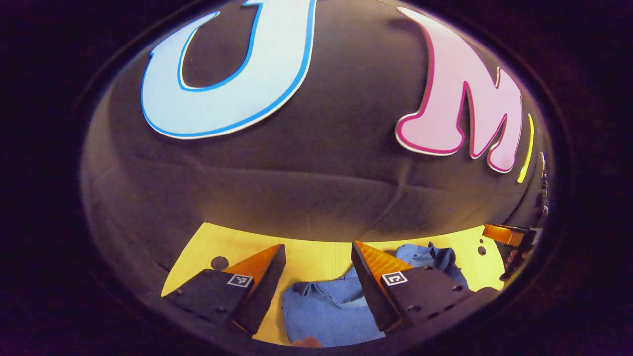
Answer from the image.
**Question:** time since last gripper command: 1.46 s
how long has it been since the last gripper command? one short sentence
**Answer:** It has been 1.46 s since the last gripper command.

**Question:** What's farther from the viewpoint: the point @ 316,254 or the spot at 354,79?
**Answer:** The point @ 316,254.

**Question:** How far is the spot at 422,87 from where the picture was taken?
**Answer:** Around 11.9 centimetres.

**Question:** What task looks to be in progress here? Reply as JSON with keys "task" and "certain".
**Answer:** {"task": "possibly handling or folding a blue cloth item", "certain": false}

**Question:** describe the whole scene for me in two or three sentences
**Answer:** A fisheye view shows two gripper fingers with orange inner faces and black-and-white markers, over a yellow surface with blue, denim-looking cloth on it. Behind that is a dark fabric backdrop carrying a large light blue letter and a pink one. The corners of the image are black from the lens.

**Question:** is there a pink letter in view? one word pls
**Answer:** Yes

